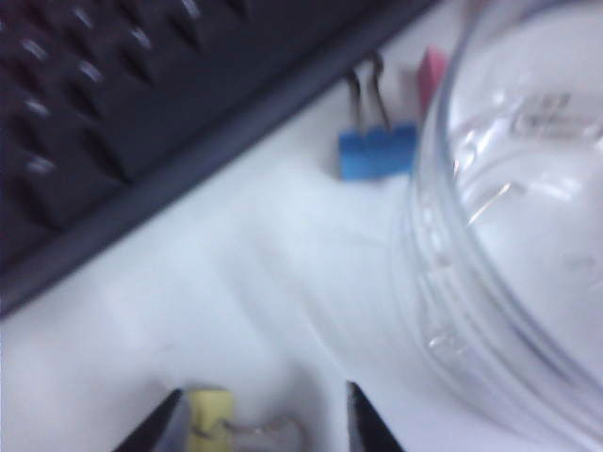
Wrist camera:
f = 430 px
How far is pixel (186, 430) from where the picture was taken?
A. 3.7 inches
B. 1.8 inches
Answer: A.
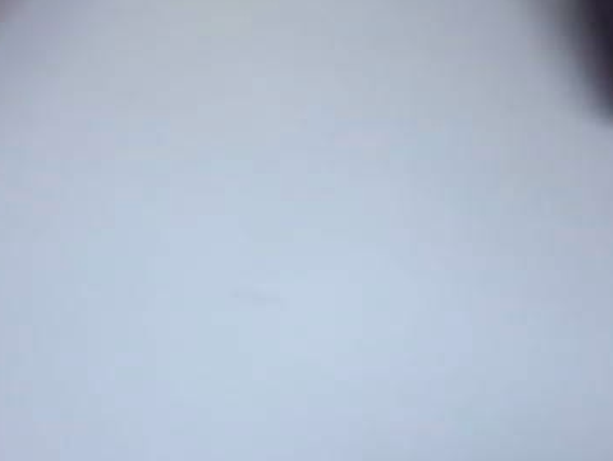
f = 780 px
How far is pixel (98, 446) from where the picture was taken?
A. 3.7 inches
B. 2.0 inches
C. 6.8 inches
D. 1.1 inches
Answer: C.
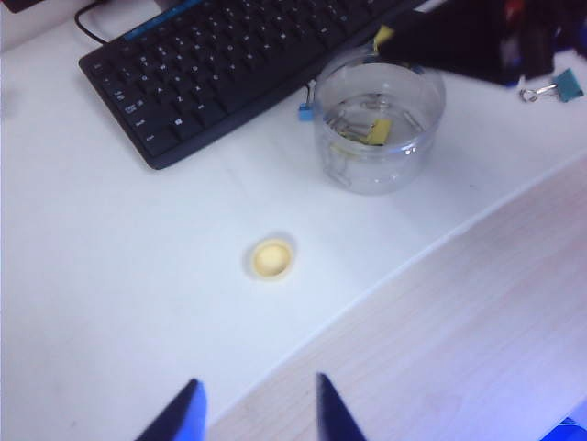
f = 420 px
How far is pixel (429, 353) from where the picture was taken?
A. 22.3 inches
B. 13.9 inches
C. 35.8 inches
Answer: B.
